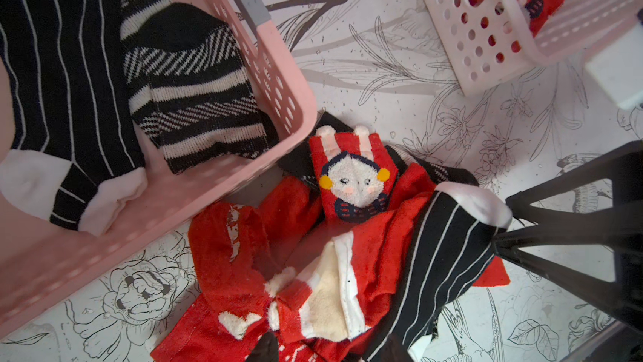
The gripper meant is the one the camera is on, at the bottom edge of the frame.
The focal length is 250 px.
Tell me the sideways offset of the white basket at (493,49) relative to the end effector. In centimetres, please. 13.3 to the right
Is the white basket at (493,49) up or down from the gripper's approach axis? up
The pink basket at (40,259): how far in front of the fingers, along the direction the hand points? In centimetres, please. 9.4
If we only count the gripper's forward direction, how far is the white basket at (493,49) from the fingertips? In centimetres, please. 17.7
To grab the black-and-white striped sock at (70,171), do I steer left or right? left
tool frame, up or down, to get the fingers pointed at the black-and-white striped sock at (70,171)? up
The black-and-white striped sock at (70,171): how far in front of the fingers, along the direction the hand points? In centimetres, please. 11.6
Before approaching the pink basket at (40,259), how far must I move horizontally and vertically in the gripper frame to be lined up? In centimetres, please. 22.4 to the left and 3.6 down
